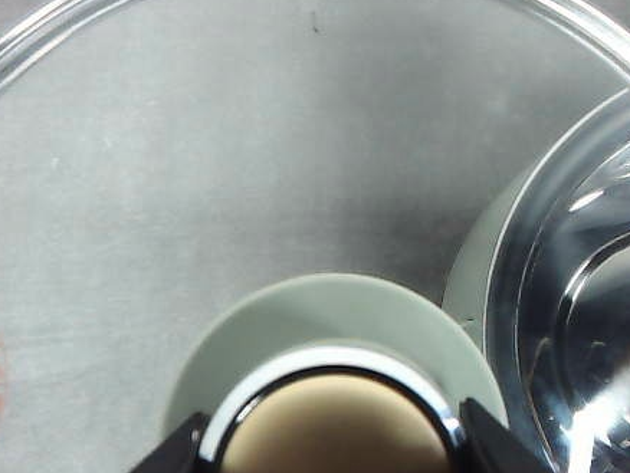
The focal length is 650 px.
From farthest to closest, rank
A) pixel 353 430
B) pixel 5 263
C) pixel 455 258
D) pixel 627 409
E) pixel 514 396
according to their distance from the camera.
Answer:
pixel 5 263, pixel 455 258, pixel 627 409, pixel 514 396, pixel 353 430

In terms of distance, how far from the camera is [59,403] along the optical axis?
1.328ft

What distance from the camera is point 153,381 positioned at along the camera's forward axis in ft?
1.321

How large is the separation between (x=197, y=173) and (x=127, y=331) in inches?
4.32

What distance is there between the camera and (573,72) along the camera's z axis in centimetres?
41.7

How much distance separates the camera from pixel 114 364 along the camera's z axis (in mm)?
407

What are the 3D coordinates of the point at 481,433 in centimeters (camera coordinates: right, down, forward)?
(2.8, 3.3, 10.7)

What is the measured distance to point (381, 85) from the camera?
429 mm

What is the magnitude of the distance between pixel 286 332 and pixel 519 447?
4.5 centimetres

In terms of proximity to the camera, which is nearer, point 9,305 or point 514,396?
point 514,396

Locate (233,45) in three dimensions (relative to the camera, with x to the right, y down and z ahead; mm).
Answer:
(-54, -127, 446)

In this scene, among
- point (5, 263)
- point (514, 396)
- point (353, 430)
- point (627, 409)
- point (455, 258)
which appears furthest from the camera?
point (5, 263)

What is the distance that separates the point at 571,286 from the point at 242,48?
0.854 ft

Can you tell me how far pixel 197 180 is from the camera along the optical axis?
42.8cm

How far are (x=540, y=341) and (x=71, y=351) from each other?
0.919 ft

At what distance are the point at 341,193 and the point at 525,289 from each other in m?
0.173

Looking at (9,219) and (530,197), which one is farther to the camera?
(9,219)

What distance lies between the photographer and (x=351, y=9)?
443mm

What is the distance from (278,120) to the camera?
0.431 m

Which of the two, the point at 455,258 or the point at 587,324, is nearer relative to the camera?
the point at 587,324

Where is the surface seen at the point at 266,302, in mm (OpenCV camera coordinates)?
(-9, 13, 126)

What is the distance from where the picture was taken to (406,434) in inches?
3.83

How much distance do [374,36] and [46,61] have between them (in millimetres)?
221
